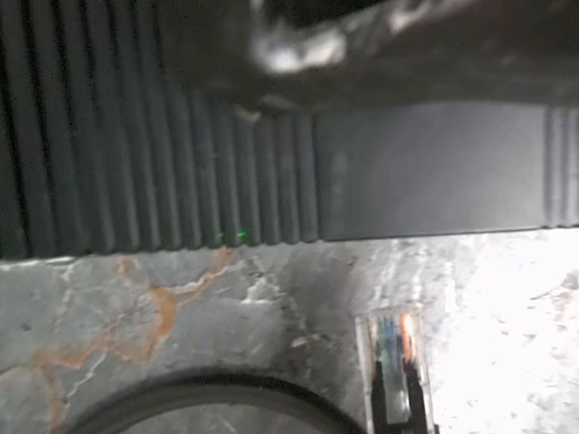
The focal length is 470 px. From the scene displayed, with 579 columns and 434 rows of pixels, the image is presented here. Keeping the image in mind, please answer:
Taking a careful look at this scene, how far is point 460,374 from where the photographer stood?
0.348 feet

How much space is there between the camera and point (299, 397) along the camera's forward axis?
10.8cm

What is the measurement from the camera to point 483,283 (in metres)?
0.103

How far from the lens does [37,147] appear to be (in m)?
0.080

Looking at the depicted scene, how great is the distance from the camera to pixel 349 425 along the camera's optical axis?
0.108m

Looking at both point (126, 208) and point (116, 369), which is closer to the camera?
point (126, 208)

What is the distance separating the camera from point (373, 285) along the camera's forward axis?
0.106 m

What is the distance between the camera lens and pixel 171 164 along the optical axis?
80 mm

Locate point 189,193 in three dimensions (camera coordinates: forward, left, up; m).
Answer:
(0.080, 0.014, 0.003)

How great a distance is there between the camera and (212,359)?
111mm

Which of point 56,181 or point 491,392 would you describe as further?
point 491,392

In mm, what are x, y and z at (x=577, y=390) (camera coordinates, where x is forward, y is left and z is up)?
(104, -72, -41)

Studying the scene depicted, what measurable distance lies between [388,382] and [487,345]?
38 mm

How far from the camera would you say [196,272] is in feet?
0.357

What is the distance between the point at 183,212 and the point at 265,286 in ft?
0.106

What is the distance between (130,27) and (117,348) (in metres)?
0.064

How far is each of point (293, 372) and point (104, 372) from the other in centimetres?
3.9

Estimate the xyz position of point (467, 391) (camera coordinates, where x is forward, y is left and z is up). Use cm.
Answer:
(10.6, -4.3, -3.9)

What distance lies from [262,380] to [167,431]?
0.023 m

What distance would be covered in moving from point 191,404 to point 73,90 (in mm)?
65
